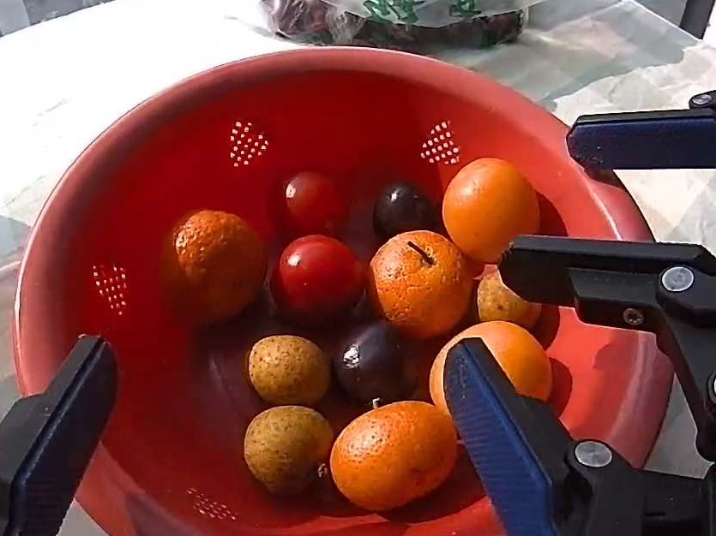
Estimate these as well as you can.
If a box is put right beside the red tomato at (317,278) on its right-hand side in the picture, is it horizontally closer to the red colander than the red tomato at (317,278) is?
no
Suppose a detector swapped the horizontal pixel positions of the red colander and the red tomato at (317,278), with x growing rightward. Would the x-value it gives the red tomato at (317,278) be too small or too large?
too small
